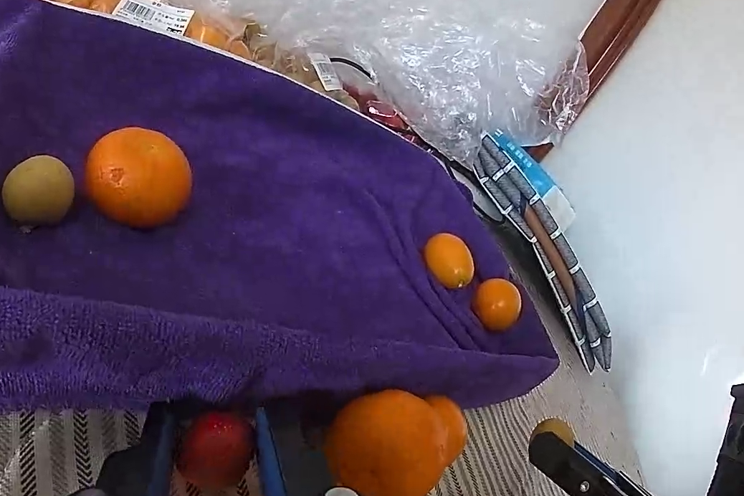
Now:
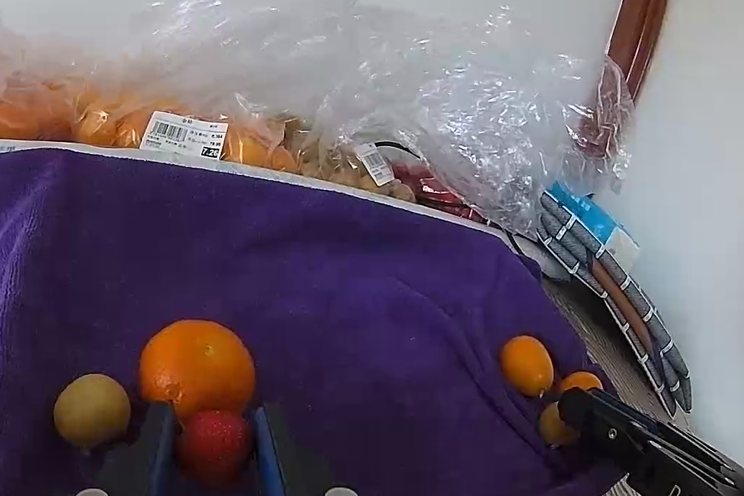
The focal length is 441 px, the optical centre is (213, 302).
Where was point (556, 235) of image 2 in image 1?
[493, 175]
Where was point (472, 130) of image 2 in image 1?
[425, 64]
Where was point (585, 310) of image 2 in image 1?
[513, 253]
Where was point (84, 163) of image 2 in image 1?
[60, 12]
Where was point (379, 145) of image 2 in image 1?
[333, 60]
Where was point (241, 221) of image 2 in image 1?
[194, 83]
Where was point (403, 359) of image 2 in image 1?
[330, 223]
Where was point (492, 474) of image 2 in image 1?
[409, 339]
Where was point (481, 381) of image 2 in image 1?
[403, 262]
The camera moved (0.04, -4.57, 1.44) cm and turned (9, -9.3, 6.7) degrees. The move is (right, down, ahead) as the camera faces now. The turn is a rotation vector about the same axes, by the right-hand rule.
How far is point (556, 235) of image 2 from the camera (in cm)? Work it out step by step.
Match in image 1: (493, 175)
Lens distortion: too large to triangulate
Depth ≈ 33.1 cm
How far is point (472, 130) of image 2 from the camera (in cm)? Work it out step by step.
Match in image 1: (425, 64)
Lens distortion: too large to triangulate
Depth ≈ 32.4 cm
